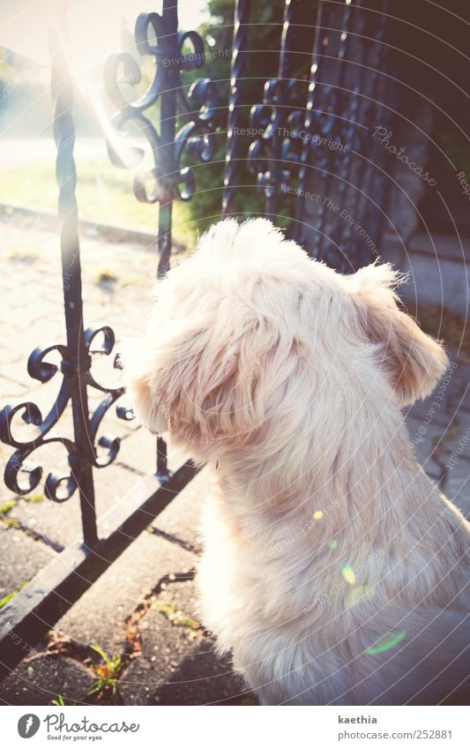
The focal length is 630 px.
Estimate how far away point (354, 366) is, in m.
0.522
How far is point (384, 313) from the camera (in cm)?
56.7
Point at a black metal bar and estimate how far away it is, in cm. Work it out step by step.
Position in the image: (71, 283)
Edges: (54, 33), (89, 544)
Span in the image = √((89 - 54)² + (544 - 33)²) = 512 px
True span ≈ 50.0 cm
Depth = focal length · true span / span in the image = 630 · 50.0 / 512 = 61.5 cm
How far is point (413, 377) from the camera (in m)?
0.582
